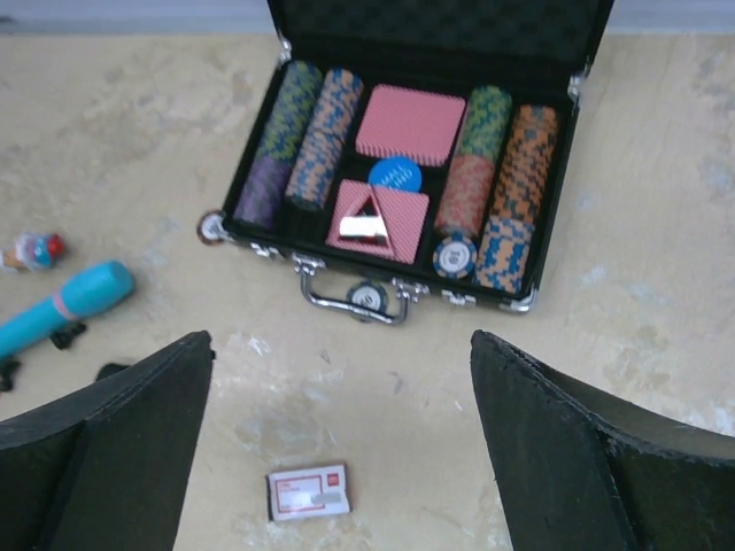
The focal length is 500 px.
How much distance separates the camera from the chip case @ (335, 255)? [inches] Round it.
It's about 17 in away.
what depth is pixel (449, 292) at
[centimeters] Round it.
Pixel (449, 292) sits about 42 cm away.
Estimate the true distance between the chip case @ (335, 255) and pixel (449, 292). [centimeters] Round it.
Roughly 10 cm.
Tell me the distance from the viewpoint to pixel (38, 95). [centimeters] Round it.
Close to 62 cm.
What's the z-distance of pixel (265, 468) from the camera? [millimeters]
It's roughly 442 mm from the lens.
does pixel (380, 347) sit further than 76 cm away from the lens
no
